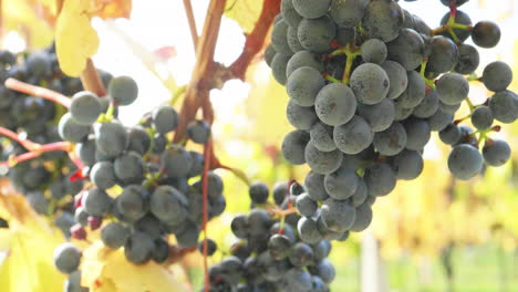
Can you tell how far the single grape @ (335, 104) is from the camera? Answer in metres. 0.255 m
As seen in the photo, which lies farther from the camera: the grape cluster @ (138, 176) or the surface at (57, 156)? The surface at (57, 156)
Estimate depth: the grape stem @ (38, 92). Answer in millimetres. 366 mm
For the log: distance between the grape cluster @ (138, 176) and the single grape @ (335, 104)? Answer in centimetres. 10.7 cm
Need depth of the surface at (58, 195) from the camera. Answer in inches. 16.5 in
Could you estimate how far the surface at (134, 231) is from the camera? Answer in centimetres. 33.6 cm
